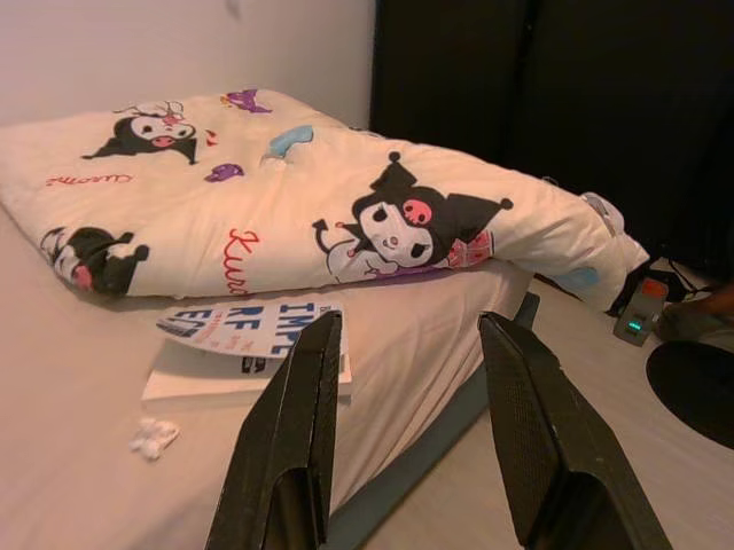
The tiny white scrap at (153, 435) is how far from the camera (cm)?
around 41.1 centimeters
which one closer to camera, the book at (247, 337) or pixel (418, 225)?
the book at (247, 337)
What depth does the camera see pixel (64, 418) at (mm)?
around 431 millimeters
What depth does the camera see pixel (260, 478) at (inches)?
around 2.6 inches
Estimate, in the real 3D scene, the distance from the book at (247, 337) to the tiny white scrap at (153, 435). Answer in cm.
around 12.4 centimeters
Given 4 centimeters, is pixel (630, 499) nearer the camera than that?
no
